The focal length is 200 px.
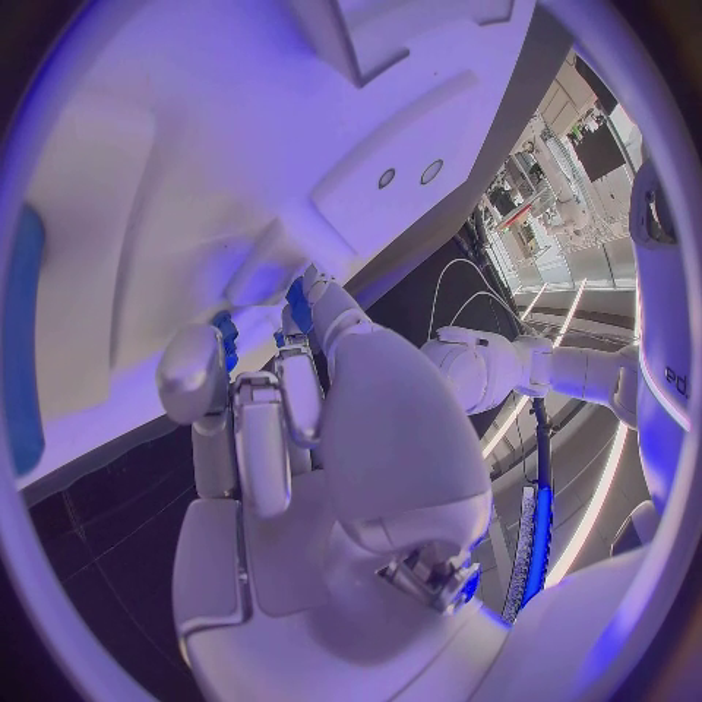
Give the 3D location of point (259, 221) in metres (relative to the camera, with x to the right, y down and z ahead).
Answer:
(-0.040, -0.048, 0.081)

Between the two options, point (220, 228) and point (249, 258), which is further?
point (249, 258)

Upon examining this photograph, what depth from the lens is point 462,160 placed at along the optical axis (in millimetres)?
124

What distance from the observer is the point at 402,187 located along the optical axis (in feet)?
0.383

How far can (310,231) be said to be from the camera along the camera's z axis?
0.108 m

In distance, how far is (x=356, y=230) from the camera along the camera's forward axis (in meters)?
0.132

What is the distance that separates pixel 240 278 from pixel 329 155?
0.069 m

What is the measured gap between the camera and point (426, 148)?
0.090 m

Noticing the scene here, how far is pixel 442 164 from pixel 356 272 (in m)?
0.134

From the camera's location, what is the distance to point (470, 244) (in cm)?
56.8

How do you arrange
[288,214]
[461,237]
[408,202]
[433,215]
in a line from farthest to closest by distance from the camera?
[461,237], [433,215], [408,202], [288,214]

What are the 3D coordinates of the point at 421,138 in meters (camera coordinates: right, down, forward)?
(0.042, -0.093, 0.080)

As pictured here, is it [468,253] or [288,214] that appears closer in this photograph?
[288,214]

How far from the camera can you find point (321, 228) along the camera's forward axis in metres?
0.114

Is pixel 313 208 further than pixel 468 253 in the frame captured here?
No

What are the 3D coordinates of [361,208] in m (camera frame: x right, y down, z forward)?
(0.011, -0.071, 0.112)

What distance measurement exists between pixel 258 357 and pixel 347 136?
0.780ft

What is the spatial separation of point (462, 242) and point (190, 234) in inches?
28.86

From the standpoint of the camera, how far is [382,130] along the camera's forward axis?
0.072m

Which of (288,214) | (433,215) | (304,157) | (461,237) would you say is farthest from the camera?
(461,237)

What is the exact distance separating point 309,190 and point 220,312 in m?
0.084

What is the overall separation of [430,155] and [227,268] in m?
0.136

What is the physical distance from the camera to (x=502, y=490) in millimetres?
2067
